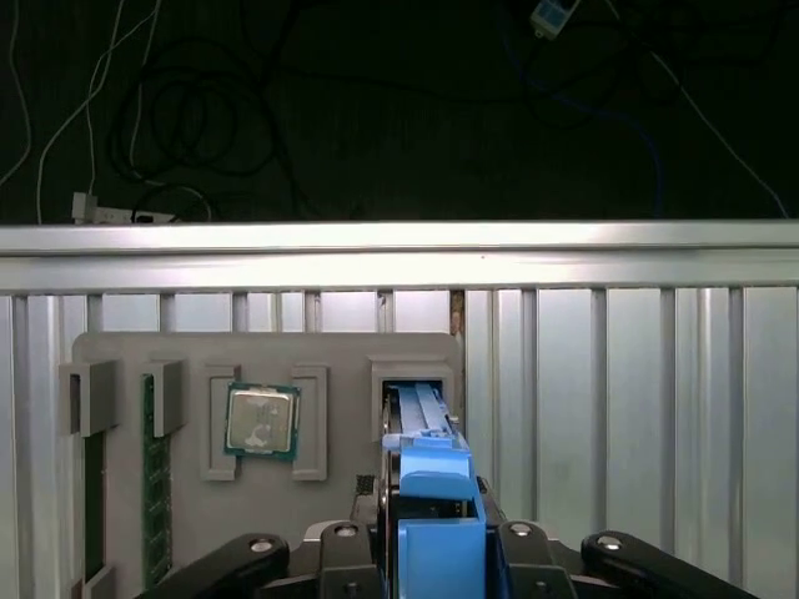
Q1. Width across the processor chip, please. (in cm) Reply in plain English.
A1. Close to 3.5 cm.

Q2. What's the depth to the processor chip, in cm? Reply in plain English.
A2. Depth: 24.9 cm.

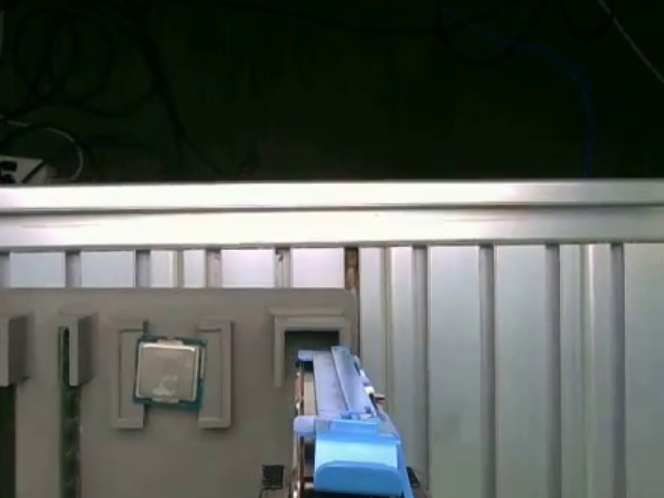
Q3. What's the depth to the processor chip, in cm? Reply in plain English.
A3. Depth: 31.9 cm.

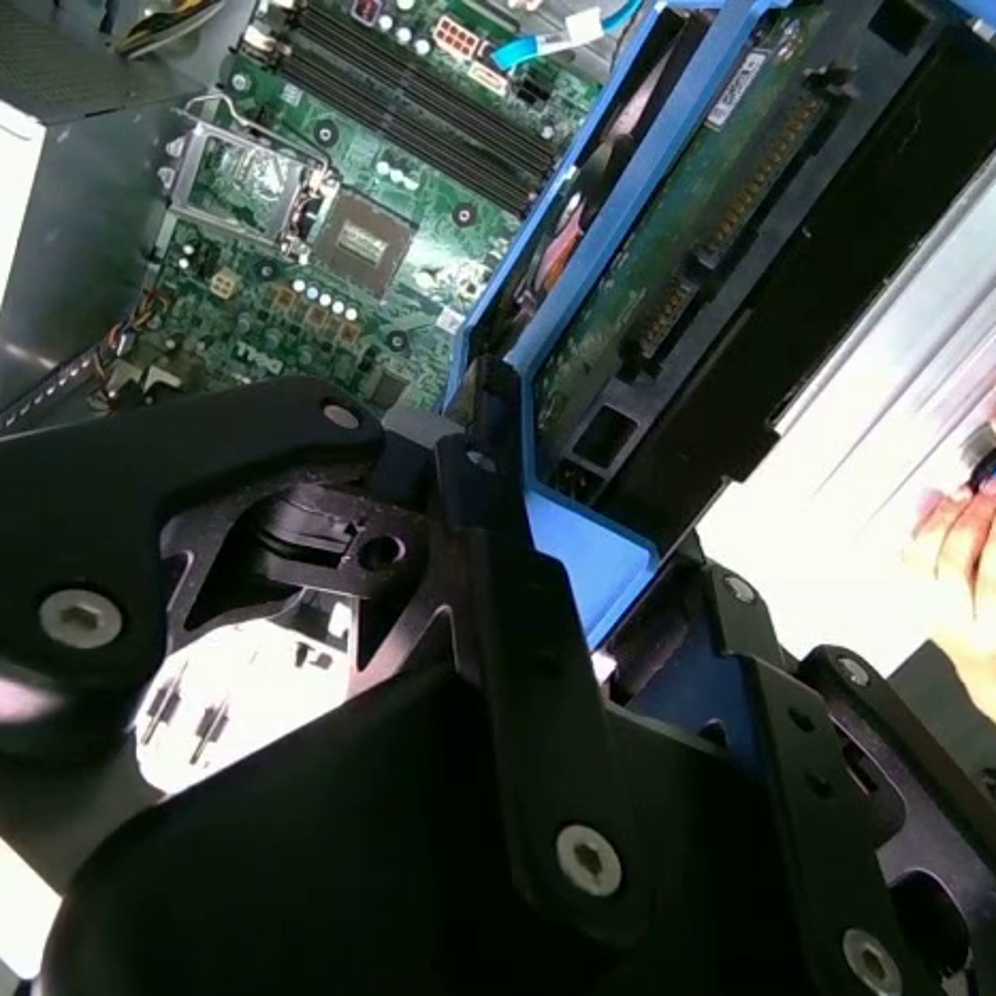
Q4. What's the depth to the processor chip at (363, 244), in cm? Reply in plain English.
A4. Depth: 42.3 cm.

